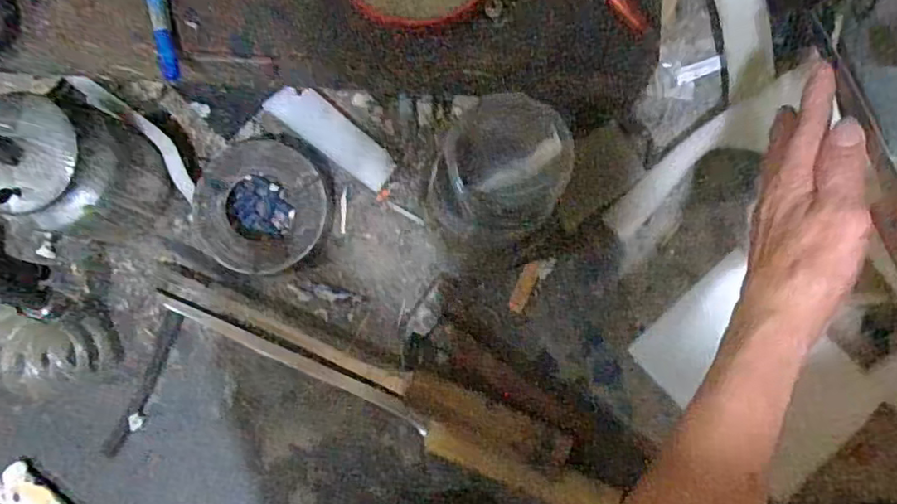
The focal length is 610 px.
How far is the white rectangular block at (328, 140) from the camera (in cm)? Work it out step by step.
Edges: (277, 91), (390, 178)
Actual size ≈ 12.2 cm
Size in pixels = √((390 − 277)² + (178 − 91)²) = 143 px
Depth = focal length × actual size / size in pixels = 610 × 12.2 / 143 = 52.0 cm
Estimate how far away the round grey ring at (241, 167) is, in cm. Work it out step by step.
Edges: (191, 206), (330, 206)
Actual size ≈ 11.8 cm
Size in pixels = 330 − 191 = 139 px
Depth = focal length × actual size / size in pixels = 610 × 11.8 / 139 = 51.8 cm
